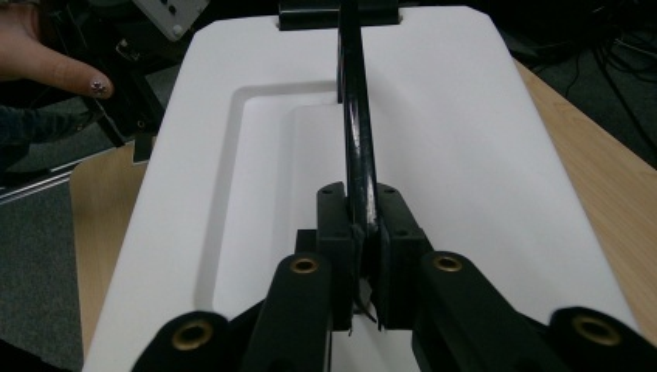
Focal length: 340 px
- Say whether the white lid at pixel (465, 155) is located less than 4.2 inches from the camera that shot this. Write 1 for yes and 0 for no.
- 0
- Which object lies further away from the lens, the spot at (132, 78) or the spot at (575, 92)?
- My answer is the spot at (575, 92).
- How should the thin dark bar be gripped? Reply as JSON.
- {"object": "thin dark bar", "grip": "pinch between both jaws", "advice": "hold firmly and move slowly"}
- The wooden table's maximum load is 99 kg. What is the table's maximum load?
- 99 kg
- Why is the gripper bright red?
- The gripper isn't red; it is black.
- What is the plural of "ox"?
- Oxen
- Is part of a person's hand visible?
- Yes, at the left.
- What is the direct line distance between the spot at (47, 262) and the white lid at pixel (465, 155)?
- That's roughly 55.5 inches.
